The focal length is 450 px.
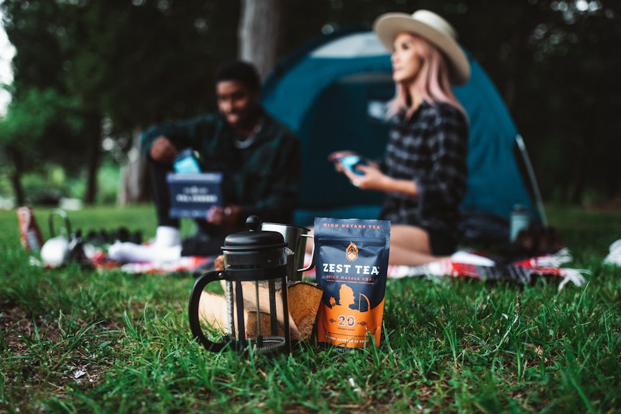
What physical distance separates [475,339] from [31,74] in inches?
487

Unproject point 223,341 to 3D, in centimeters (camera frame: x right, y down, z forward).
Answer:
(-21, 33, 112)

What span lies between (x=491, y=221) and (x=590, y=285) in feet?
6.11

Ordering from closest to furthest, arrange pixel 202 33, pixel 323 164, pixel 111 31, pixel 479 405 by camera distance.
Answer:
pixel 479 405, pixel 323 164, pixel 111 31, pixel 202 33

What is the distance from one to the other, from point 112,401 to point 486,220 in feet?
10.7

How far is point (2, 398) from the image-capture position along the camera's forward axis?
98cm

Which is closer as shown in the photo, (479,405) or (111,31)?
(479,405)

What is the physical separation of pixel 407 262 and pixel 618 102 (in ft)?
41.9

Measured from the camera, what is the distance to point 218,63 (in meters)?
8.62

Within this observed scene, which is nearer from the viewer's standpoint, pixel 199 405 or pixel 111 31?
pixel 199 405

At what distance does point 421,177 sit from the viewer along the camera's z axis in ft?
7.64

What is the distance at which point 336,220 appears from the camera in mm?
1157

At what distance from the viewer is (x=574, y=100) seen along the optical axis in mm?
12320

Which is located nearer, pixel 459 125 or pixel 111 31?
pixel 459 125

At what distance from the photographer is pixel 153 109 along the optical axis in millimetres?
8227

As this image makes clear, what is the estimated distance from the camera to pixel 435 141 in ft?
7.68

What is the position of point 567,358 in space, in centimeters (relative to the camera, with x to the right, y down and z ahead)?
(60, 36, 106)

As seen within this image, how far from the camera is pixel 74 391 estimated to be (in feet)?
3.30

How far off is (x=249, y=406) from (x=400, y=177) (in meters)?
1.80

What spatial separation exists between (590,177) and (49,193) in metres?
22.7

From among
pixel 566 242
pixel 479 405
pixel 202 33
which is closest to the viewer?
pixel 479 405

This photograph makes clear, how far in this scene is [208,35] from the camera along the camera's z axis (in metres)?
8.66

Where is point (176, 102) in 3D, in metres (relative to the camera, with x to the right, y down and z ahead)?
(-2.59, -2.02, 8.76)
